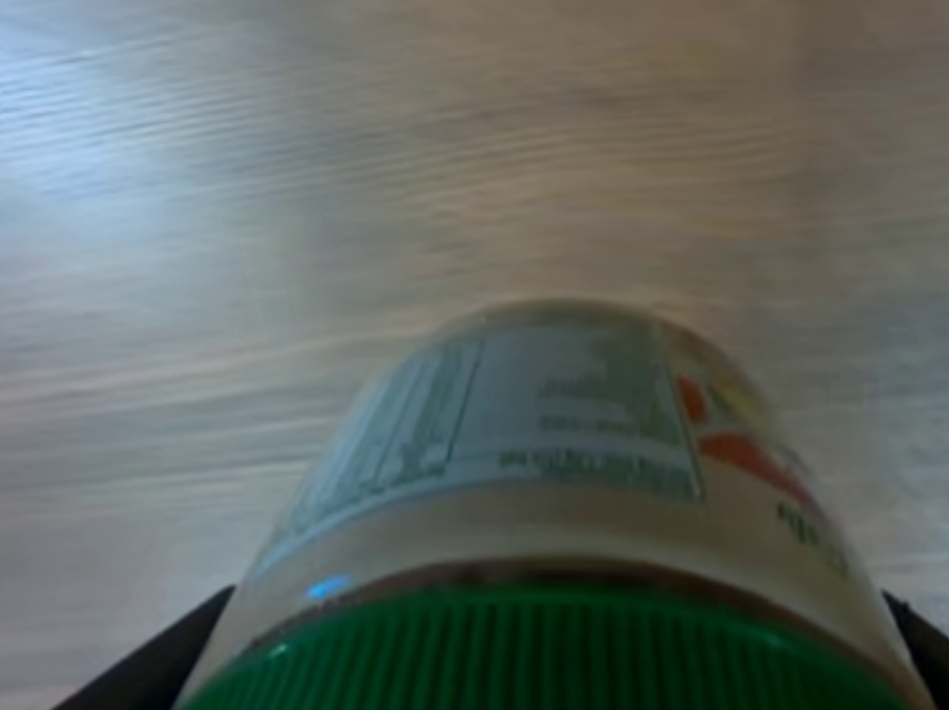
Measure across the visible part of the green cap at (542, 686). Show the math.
Physical size ≈ 5.1 cm
Edges: (207, 686), (882, 686)
Size in the image = 882 − 207 = 675 px
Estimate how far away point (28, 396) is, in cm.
20.0
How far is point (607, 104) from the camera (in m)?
0.17
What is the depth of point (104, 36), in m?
0.17
